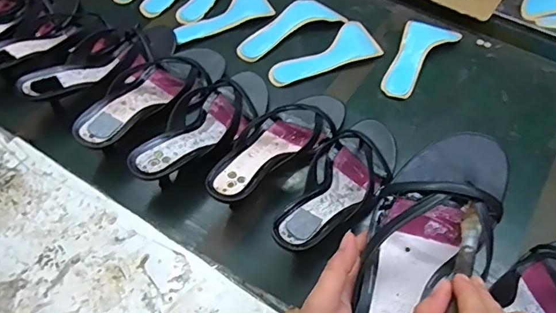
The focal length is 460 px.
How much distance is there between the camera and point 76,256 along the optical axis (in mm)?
522

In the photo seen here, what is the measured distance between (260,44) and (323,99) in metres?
0.17

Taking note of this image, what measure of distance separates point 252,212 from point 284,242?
0.11 meters

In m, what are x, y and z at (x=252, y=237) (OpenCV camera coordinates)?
(-0.032, 0.102, 0.569)

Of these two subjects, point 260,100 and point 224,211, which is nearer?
point 224,211

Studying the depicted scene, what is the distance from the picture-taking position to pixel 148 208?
595mm

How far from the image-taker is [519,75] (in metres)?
0.73

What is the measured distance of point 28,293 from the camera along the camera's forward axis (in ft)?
1.64

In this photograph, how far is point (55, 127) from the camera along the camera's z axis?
66.7cm

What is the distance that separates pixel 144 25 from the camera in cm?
78.7

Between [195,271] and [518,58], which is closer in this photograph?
[195,271]

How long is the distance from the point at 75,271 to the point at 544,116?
2.218 feet

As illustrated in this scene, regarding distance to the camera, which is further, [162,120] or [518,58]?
[518,58]

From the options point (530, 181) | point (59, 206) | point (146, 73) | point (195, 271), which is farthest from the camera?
point (146, 73)

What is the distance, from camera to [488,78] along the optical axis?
729 millimetres

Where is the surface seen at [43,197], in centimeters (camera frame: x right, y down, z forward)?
(-28.7, 5.0, 56.6)

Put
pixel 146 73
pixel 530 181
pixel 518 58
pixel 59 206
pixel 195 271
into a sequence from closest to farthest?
pixel 195 271 → pixel 59 206 → pixel 530 181 → pixel 146 73 → pixel 518 58

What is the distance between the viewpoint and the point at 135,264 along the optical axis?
0.52 meters

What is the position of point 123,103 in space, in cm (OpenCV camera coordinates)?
(-20.8, -7.1, 62.5)

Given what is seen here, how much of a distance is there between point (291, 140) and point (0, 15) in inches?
21.95

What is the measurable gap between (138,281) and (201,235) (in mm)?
91

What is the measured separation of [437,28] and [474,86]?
140 mm

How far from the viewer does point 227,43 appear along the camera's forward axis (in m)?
0.78
